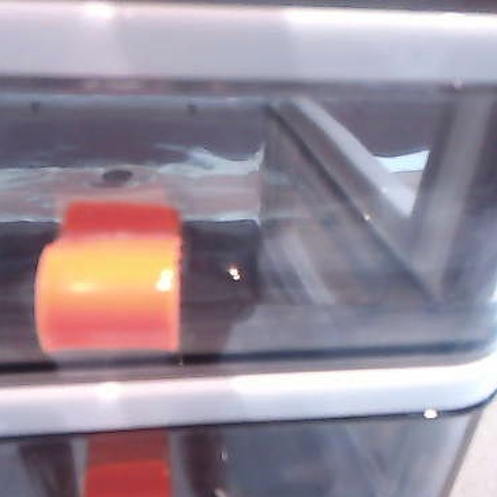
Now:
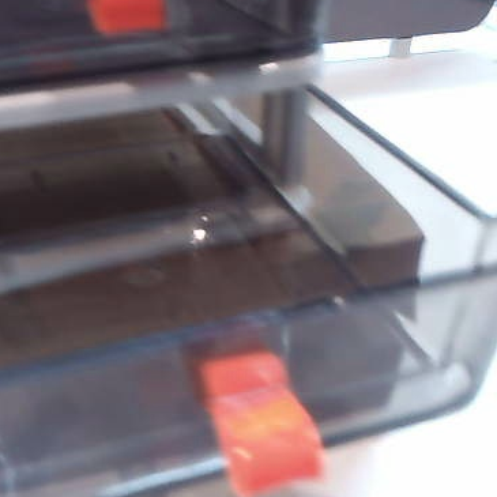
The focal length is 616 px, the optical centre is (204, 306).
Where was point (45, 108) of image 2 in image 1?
[148, 399]
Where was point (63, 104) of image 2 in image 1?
[179, 391]
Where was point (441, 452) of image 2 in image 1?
out of view
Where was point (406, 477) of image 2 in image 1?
out of view
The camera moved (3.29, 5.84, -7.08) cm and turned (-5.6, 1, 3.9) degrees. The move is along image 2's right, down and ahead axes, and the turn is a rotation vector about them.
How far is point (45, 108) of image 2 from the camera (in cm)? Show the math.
In image 1: (148, 399)
Lens distortion: small
With the camera's turn undone = (148, 399) rotated by (5.6, -1, -3.9) degrees = (142, 342)
Disparity in y = 342 − 108 = 234 px
Pixels from centre = 342 − 306 = 36 px
Depth = (focal length × move down − pixels from centre × move ahead) / disparity = (616 × 5.84 − 36 × (-7.08)) / 234 = (3597.44 − (-254.88)) / 234 = 3852.32 / 234 = 16.5 cm
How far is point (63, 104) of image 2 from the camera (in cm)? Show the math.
In image 1: (179, 391)
Lens distortion: small
With the camera's turn undone = (179, 391) rotated by (5.6, -1, -3.9) degrees = (172, 332)
Disparity in y = 332 − 104 = 228 px
Pixels from centre = 332 − 306 = 26 px
Depth = (focal length × move down − pixels from centre × move ahead) / disparity = (616 × 5.84 − 26 × (-7.08)) / 228 = (3597.44 − (-184.08)) / 228 = 3781.52 / 228 = 16.6 cm
